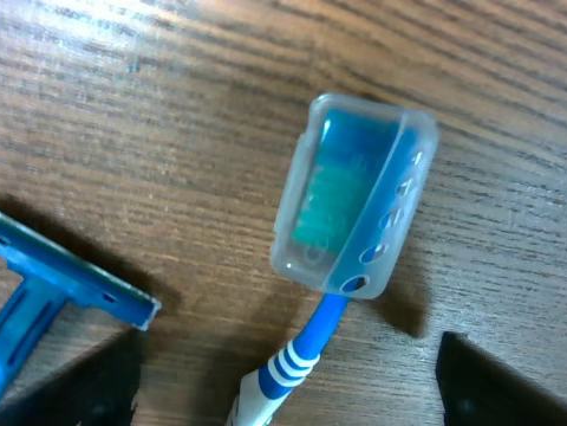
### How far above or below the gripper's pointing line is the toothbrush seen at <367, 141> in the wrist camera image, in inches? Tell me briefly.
Nudge it 2.1 in up.

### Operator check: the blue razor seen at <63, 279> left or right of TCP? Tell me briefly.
Looks like left.

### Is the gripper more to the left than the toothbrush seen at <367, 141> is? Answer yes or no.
yes

